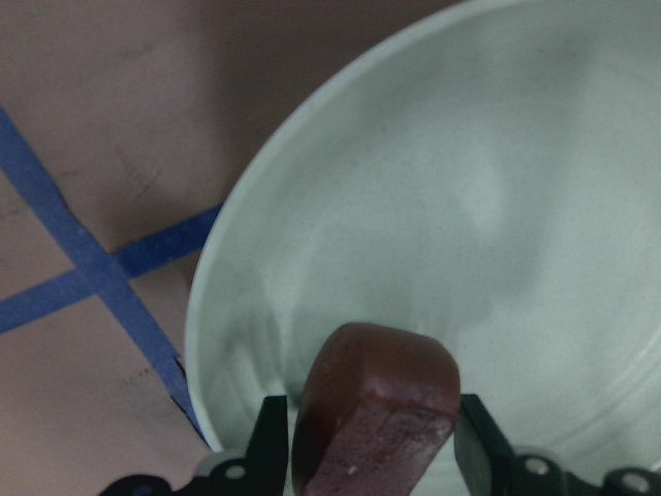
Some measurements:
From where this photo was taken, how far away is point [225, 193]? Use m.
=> I'd say 0.136 m.
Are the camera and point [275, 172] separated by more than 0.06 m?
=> yes
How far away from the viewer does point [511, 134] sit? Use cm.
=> About 13.8 cm from the camera.
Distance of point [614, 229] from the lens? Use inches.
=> Point [614, 229] sits about 6.3 in away.
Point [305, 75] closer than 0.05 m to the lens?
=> no
